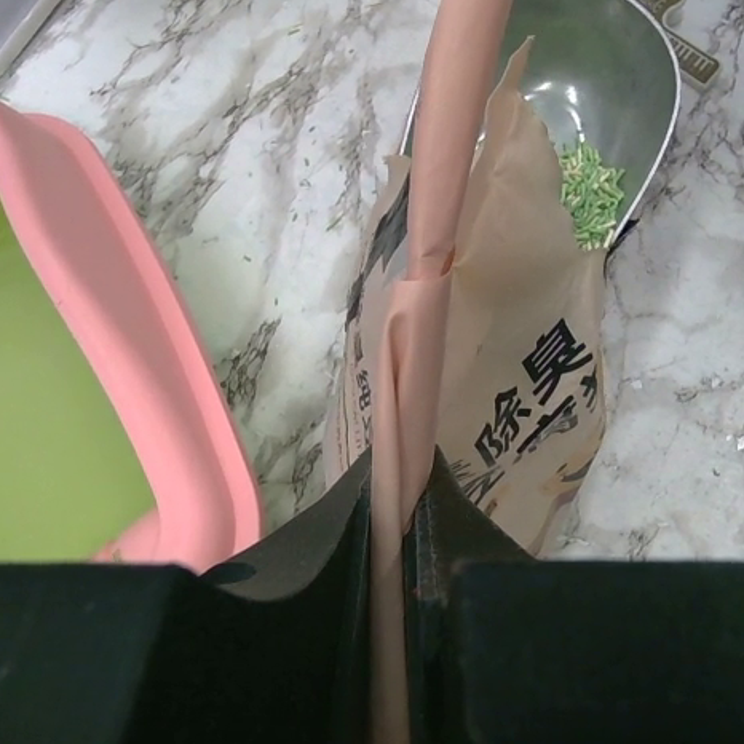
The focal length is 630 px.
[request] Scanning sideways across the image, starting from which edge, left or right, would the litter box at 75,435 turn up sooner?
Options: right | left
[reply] left
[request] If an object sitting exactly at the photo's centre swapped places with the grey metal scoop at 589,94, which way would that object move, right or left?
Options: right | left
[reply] right
